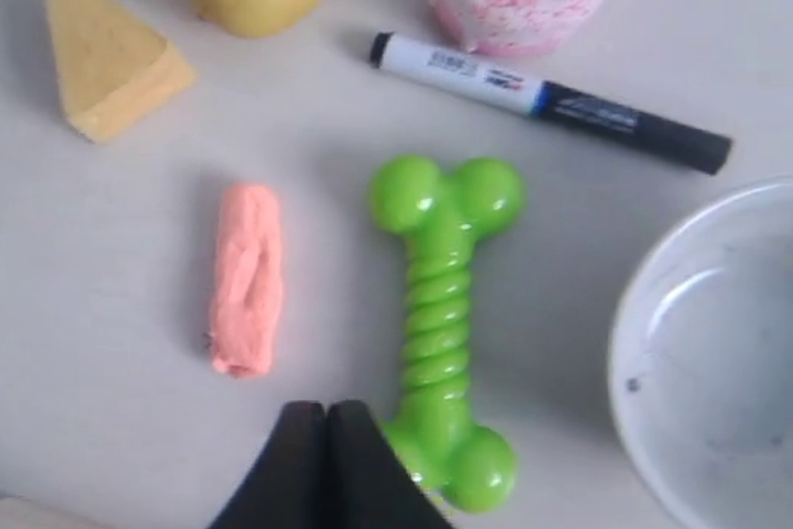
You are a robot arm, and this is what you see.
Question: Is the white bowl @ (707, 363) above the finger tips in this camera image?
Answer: yes

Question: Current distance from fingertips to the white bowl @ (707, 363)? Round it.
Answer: 9 in

